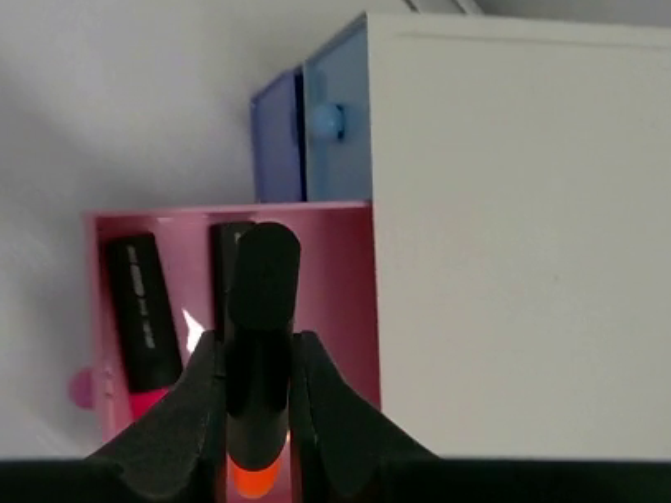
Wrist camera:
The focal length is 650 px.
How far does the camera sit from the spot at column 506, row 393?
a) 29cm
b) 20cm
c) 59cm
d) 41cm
a
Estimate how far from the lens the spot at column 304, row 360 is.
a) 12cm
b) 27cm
a
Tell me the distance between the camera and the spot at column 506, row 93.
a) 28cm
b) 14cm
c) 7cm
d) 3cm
a
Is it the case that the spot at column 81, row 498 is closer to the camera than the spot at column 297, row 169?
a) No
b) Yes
b
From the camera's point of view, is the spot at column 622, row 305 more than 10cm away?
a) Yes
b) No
a
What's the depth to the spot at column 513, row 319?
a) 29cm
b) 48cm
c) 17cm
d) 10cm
a
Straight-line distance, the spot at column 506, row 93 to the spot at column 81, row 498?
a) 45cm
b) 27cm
b
